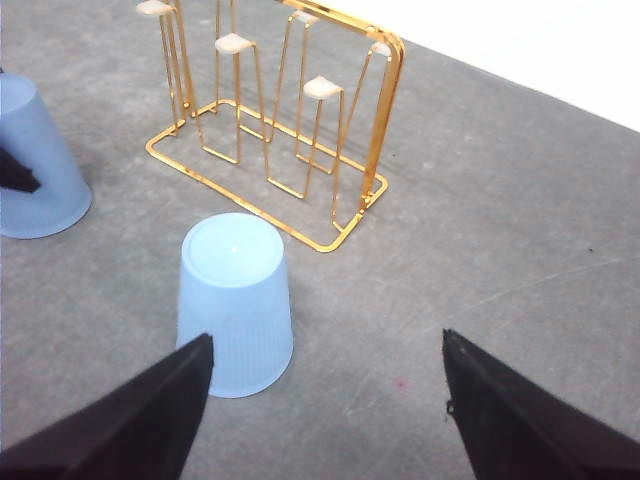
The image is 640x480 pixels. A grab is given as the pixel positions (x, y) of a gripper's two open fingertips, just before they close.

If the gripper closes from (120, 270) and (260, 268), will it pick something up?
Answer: No

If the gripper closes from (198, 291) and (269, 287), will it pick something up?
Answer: No

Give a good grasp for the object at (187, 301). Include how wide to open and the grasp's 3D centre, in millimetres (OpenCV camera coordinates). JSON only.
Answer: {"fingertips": [[162, 293], [302, 286]], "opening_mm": 81, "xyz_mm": [-56, 31, 271]}

